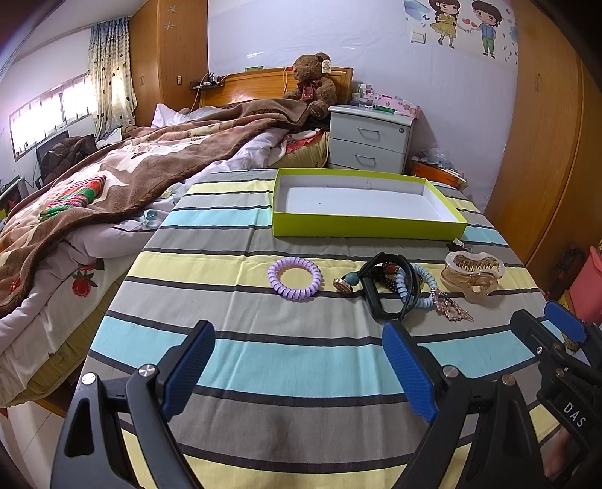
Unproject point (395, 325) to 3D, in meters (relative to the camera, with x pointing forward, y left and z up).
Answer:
(0.103, -0.048, -0.032)

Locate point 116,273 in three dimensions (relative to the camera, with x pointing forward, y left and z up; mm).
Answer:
(425, 431, -35)

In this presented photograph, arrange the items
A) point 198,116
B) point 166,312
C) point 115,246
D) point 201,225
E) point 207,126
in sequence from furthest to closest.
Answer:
point 198,116 > point 207,126 > point 115,246 > point 201,225 > point 166,312

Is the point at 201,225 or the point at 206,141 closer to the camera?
the point at 201,225

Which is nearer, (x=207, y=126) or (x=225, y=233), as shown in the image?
(x=225, y=233)

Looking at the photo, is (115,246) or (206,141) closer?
(115,246)

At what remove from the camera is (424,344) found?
173mm

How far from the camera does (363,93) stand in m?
1.063

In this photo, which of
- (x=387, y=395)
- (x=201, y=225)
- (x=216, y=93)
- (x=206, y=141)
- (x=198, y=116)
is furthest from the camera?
(x=216, y=93)

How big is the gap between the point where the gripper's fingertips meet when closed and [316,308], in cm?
7.7

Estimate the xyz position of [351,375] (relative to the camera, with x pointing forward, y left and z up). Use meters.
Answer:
(0.157, -0.041, -0.089)

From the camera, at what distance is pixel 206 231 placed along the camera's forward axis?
29.1cm

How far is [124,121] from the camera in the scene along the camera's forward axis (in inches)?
64.33

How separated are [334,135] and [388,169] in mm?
309

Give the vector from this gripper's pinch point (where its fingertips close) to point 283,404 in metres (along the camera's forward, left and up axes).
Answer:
(0.010, 0.010, -0.068)

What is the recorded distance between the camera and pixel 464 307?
0.200 meters

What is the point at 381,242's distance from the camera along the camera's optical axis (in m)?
0.277

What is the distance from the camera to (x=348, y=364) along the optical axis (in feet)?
0.540

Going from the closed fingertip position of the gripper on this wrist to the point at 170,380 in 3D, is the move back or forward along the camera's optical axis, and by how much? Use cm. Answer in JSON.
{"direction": "back", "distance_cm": 6.6}

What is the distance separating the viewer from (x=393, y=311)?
20.2 cm

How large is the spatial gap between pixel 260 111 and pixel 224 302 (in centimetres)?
115.4

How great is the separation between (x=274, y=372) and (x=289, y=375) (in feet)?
0.037

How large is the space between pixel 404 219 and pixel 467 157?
1352mm

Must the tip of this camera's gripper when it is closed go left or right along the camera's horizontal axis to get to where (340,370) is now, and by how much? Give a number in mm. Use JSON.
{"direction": "right", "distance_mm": 33}

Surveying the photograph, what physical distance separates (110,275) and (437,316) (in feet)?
2.041

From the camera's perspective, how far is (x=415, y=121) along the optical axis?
1076 mm

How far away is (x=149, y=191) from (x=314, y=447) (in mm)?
626
